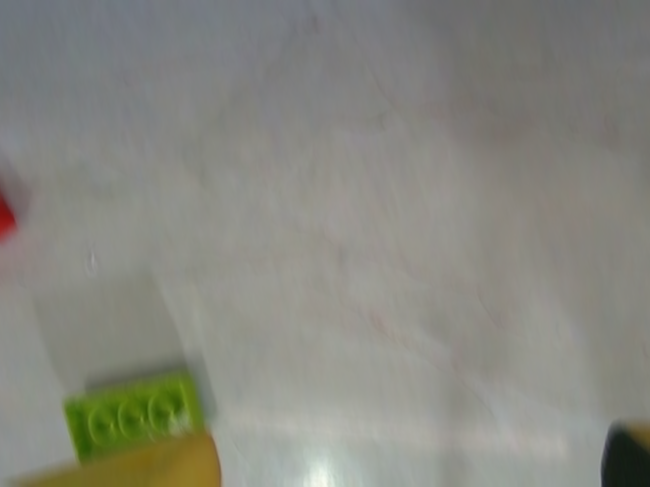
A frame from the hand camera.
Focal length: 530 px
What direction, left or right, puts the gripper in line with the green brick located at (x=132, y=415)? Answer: left
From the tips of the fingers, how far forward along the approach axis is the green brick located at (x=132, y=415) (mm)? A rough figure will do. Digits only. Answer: 125
